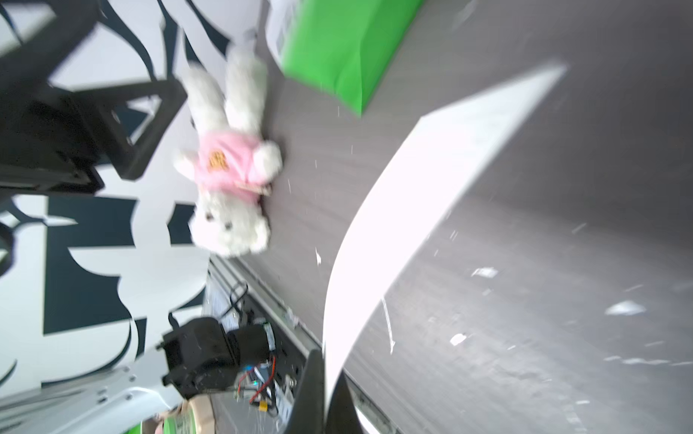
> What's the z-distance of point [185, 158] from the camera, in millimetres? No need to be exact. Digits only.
426
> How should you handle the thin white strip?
Handle it gently, without sharp tugs, so it doesn't tear or crease.
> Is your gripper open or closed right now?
Closed, on the white strip.
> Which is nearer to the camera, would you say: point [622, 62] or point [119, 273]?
point [622, 62]
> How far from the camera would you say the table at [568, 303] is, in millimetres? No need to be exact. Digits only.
178
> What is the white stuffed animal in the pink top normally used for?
It is a soft toy for playing with or cuddling.
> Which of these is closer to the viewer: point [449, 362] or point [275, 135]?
point [449, 362]
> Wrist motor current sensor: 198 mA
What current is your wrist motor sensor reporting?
My wrist motor sensor is reporting 198 mA.
